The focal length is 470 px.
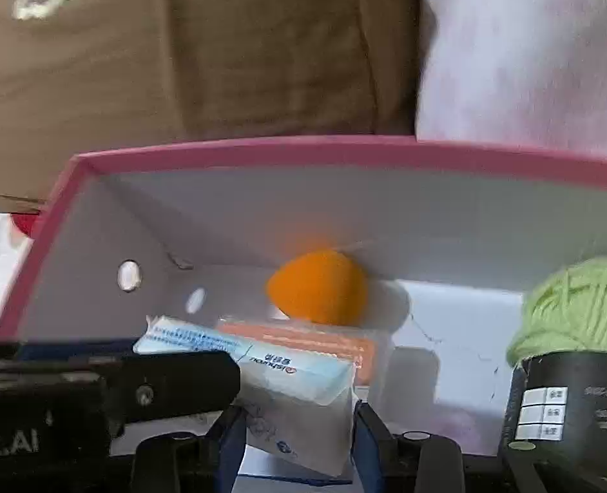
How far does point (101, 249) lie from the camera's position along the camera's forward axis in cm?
23.4

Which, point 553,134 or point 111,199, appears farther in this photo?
point 111,199

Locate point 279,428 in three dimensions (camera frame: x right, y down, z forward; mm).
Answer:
(-7, 51, 129)

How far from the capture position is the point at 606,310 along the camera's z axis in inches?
5.74

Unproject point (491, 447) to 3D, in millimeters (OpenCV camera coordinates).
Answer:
(87, 90, 195)

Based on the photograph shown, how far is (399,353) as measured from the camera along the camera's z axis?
0.763 feet

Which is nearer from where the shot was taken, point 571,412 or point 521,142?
point 571,412

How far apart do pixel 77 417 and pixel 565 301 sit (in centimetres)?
16.1

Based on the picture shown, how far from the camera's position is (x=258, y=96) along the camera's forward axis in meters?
0.22

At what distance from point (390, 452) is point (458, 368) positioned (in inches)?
5.48

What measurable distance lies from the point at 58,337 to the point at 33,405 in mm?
161

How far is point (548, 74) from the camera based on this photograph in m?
0.16

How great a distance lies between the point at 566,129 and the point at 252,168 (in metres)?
0.13

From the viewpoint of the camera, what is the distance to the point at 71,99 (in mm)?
275

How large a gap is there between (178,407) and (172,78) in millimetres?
181

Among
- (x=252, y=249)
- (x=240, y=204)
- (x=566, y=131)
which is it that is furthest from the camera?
(x=252, y=249)

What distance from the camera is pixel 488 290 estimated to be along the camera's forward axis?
0.770ft

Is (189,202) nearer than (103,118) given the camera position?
Yes

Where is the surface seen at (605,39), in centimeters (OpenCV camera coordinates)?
(10.6, -7.7, 13.5)

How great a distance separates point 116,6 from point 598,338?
0.27m

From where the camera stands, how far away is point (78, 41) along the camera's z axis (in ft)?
0.83

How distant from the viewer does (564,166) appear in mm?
146

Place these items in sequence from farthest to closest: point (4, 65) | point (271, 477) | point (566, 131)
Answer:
point (4, 65)
point (271, 477)
point (566, 131)
